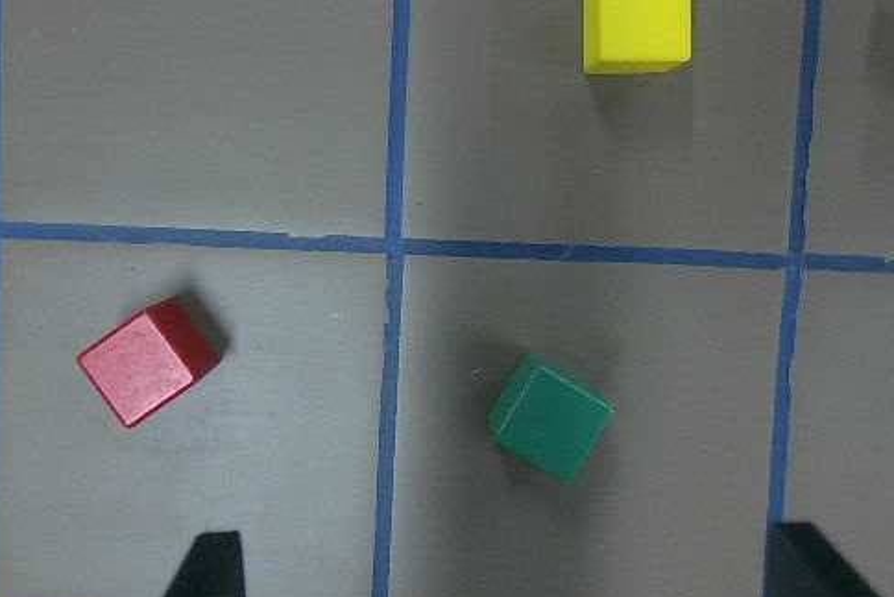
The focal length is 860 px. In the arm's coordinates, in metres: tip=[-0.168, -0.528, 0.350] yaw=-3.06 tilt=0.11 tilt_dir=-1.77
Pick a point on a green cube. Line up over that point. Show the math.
Green cube: pixel (547, 418)
Spot straight below the gripper: (440, 328)
Gap right in the picture ~ 0.056 m
Gap up in the picture ~ -0.044 m
Picture right, in the arm's axes = (cos(yaw), sin(yaw)) = (cos(-3.06), sin(-3.06)) = (-0.997, -0.082)
Picture up, in the arm's axes = (-sin(yaw), cos(yaw)) = (0.082, -0.997)
Move = gap right * picture right + gap up * picture up = 0.056 * (-0.997, -0.082) + (-0.044) * (0.082, -0.997) = (-0.059, 0.039) m
Target = tip + move = (-0.168, -0.528) + (-0.059, 0.039) = (-0.227, -0.489) m
Length of the move = sqrt((-0.059)**2 + 0.039**2) = 0.071 m
Already lined up (within 0.02 m)? 0.071 >= 0.02, so no
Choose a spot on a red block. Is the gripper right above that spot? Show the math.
Red block: pixel (154, 355)
Spot straight below the gripper: (440, 328)
Gap right in the picture ~ -0.156 m
Gap up in the picture ~ -0.004 m
Picture right, in the arm's axes = (cos(yaw), sin(yaw)) = (cos(-3.06), sin(-3.06)) = (-0.997, -0.082)
Picture up, in the arm's axes = (-sin(yaw), cos(yaw)) = (0.082, -0.997)
Move = gap right * picture right + gap up * picture up = -0.156 * (-0.997, -0.082) + (-0.004) * (0.082, -0.997) = (0.155, 0.017) m
Target = tip + move = (-0.168, -0.528) + (0.155, 0.017) = (-0.013, -0.511) m
Length of the move = sqrt(0.155**2 + 0.017**2) = 0.156 m
Lined up (within 0.02 m)? 0.156 >= 0.02, so no
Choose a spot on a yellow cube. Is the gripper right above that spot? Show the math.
Yellow cube: pixel (634, 8)
Spot straight below the gripper: (440, 328)
Gap right in the picture ~ 0.106 m
Gap up in the picture ~ 0.175 m
Picture right, in the arm's axes = (cos(yaw), sin(yaw)) = (cos(-3.06), sin(-3.06)) = (-0.997, -0.082)
Picture up, in the arm's axes = (-sin(yaw), cos(yaw)) = (0.082, -0.997)
Move = gap right * picture right + gap up * picture up = 0.106 * (-0.997, -0.082) + 0.175 * (0.082, -0.997) = (-0.091, -0.183) m
Target = tip + move = (-0.168, -0.528) + (-0.091, -0.183) = (-0.259, -0.711) m
Length of the move = sqrt((-0.091)**2 + (-0.183)**2) = 0.204 m
Lined up (within 0.02 m)? 0.204 >= 0.02, so no
